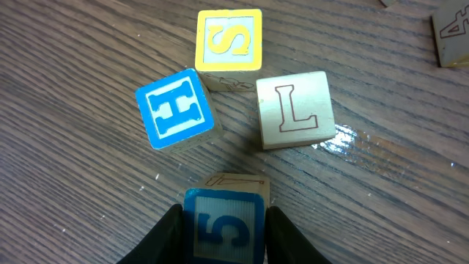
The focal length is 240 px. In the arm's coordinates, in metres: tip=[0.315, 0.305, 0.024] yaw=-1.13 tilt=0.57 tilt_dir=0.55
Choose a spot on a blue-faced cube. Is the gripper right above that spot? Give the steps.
Blue-faced cube: at (227, 201)
Where the gripper would land: (231, 218)
Offset right in the image ≈ 0.000 m
Offset up in the image ≈ 0.009 m
Image right, in the arm's axes = (cos(yaw), sin(yaw)) = (cos(-1.13), sin(-1.13)) = (0.427, -0.904)
Image up, in the arm's axes = (-sin(yaw), cos(yaw)) = (0.904, 0.427)
Move = offset right × image right + offset up × image up = 0.000 × (0.427, -0.904) + 0.009 × (0.904, 0.427) = (0.008, 0.004) m
New position = tip + move = (0.315, 0.305) + (0.008, 0.004) = (0.323, 0.309) m
Distance to move = √(0.008² + 0.004²) = 0.009 m
Lined up (within 0.02 m)? 0.009 < 0.02, so yes
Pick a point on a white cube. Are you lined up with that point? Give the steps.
White cube: at (294, 96)
Where the gripper would land: (231, 218)
Offset right in the image ≈ 0.026 m
Offset up in the image ≈ 0.050 m
Image right, in the arm's axes = (cos(yaw), sin(yaw)) = (cos(-1.13), sin(-1.13)) = (0.427, -0.904)
Image up, in the arm's axes = (-sin(yaw), cos(yaw)) = (0.904, 0.427)
Move = offset right × image right + offset up × image up = 0.026 × (0.427, -0.904) + 0.050 × (0.904, 0.427) = (0.056, -0.002) m
New position = tip + move = (0.315, 0.305) + (0.056, -0.002) = (0.371, 0.303) m
Distance to move = √(0.056² + (-0.002)²) = 0.056 m
Lined up (within 0.02 m)? 0.056 ≥ 0.02, so no
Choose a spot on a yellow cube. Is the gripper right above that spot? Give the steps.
Yellow cube: at (229, 48)
Where the gripper would land: (231, 218)
Offset right in the image ≈ -0.002 m
Offset up in the image ≈ 0.073 m
Image right, in the arm's axes = (cos(yaw), sin(yaw)) = (cos(-1.13), sin(-1.13)) = (0.427, -0.904)
Image up, in the arm's axes = (-sin(yaw), cos(yaw)) = (0.904, 0.427)
Move = offset right × image right + offset up × image up = -0.002 × (0.427, -0.904) + 0.073 × (0.904, 0.427) = (0.065, 0.033) m
New position = tip + move = (0.315, 0.305) + (0.065, 0.033) = (0.380, 0.338) m
Distance to move = √(0.065² + 0.033²) = 0.073 m
Lined up (within 0.02 m)? 0.073 ≥ 0.02, so no
